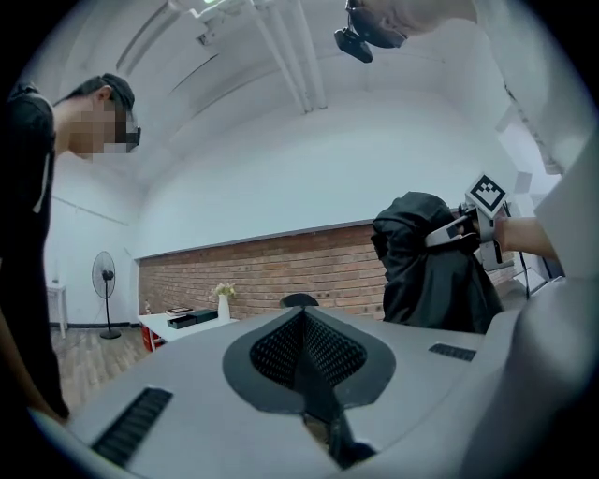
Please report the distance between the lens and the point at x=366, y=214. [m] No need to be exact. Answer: about 0.90 meters
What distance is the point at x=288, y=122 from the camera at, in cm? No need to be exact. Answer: about 132 centimeters
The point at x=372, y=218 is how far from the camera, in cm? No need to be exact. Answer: about 88 centimeters
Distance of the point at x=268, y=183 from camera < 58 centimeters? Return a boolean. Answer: false
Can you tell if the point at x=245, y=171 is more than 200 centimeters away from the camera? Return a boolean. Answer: false
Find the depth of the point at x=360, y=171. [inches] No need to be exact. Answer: about 38 inches
